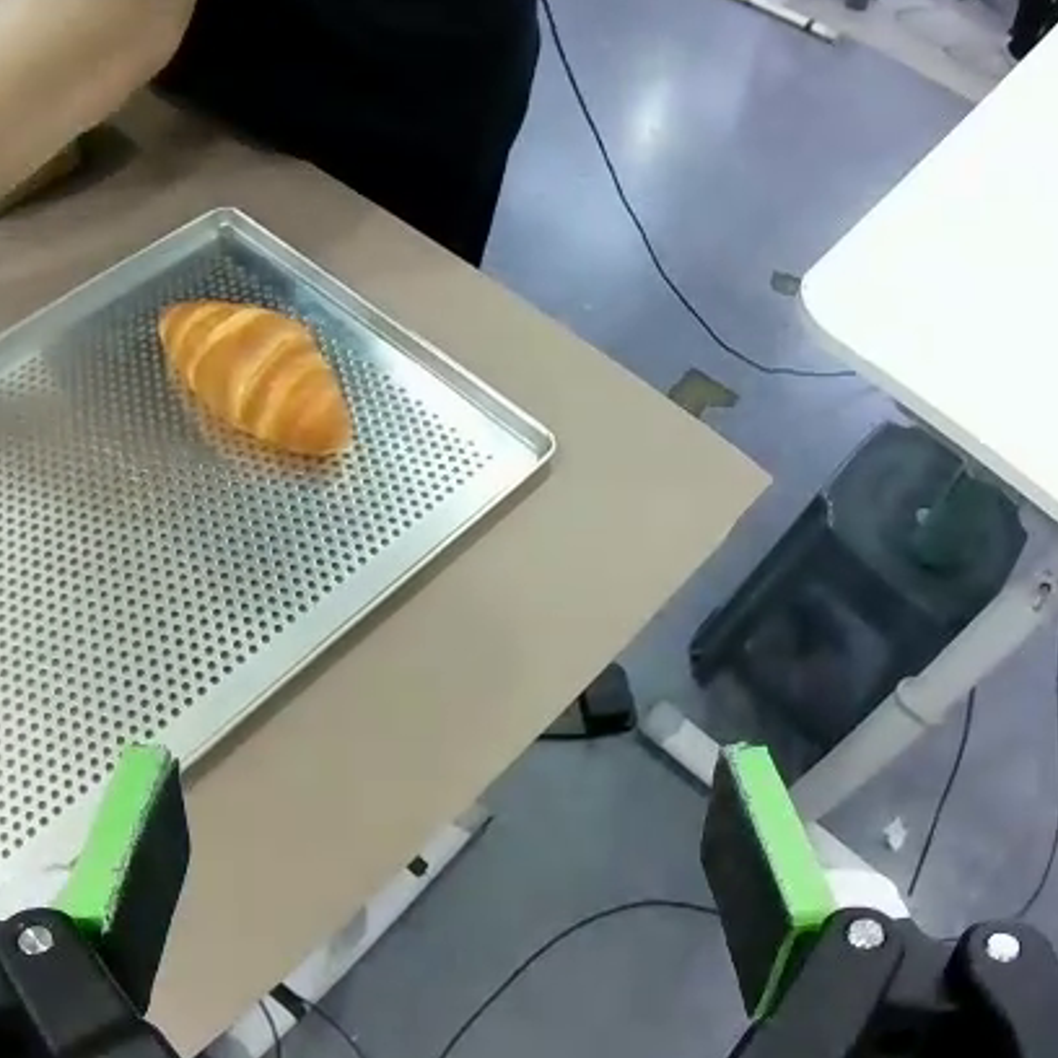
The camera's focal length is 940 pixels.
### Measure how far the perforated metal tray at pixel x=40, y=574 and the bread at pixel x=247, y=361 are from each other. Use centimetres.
approx 16.0cm

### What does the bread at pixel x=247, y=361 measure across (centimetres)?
Best guess: 6.6cm.

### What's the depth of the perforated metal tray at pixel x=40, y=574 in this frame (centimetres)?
Around 46.4cm.

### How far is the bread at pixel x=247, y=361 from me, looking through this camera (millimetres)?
Looks like 496mm.

